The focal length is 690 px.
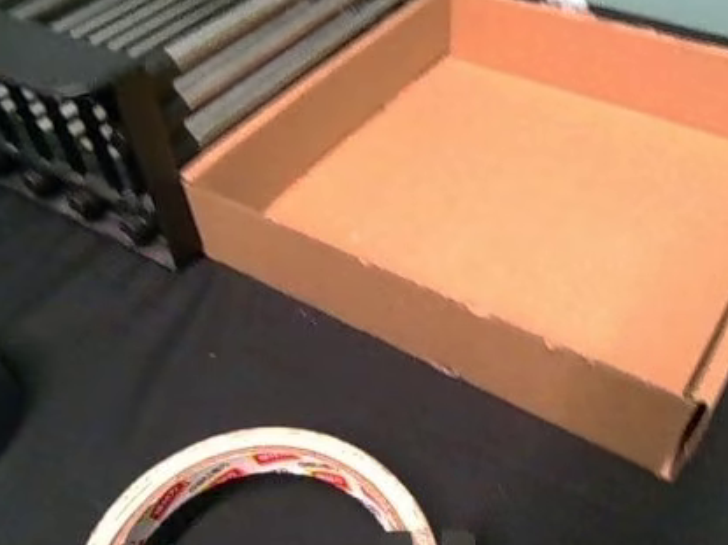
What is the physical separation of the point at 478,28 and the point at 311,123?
4.78 inches

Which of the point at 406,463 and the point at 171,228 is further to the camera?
the point at 171,228

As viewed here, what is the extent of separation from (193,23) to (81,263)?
0.198 meters

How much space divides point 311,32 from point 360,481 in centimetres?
20.9

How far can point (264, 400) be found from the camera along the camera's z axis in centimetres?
23.6

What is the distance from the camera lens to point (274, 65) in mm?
298

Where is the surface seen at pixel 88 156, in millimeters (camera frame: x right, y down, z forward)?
(-124, -52, 325)

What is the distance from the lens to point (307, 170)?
0.326 meters

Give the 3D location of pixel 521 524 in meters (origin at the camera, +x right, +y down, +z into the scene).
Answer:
(0.047, 0.074, 0.195)

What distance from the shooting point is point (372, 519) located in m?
0.201

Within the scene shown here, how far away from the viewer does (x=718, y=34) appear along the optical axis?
40.8 centimetres

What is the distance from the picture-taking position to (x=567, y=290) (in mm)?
261

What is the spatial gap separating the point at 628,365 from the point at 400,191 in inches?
5.03

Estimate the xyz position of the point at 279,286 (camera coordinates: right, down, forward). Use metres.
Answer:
(-0.032, 0.006, 0.271)

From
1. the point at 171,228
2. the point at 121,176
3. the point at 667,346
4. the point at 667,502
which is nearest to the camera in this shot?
the point at 667,502

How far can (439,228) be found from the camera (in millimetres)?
292

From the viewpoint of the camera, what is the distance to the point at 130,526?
179 millimetres

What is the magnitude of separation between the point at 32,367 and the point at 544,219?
208mm

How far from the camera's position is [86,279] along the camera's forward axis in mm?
287

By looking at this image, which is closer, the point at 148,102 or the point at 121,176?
the point at 148,102

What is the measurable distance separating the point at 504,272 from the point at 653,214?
74mm

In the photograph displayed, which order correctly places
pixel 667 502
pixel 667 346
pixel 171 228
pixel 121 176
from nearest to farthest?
pixel 667 502, pixel 667 346, pixel 171 228, pixel 121 176

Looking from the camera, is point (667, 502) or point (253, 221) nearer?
point (667, 502)
